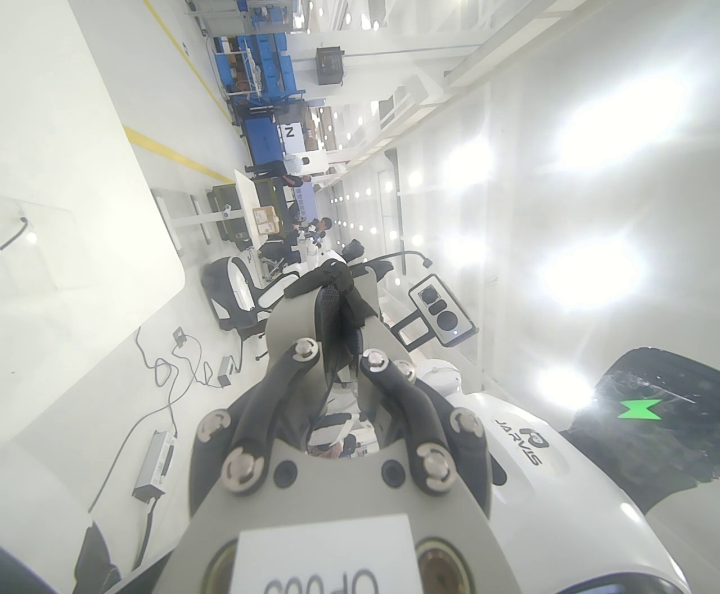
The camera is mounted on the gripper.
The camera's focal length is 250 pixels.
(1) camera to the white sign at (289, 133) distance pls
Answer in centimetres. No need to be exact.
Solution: Around 596 cm
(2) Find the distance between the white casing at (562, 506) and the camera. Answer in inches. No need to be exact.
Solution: Around 12 in
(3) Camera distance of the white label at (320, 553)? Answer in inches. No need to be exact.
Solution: Around 2 in
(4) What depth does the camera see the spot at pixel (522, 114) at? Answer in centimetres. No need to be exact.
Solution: Around 367 cm
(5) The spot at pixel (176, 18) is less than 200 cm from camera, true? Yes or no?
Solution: No
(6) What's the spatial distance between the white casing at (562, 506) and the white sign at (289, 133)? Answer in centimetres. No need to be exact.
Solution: Around 716 cm
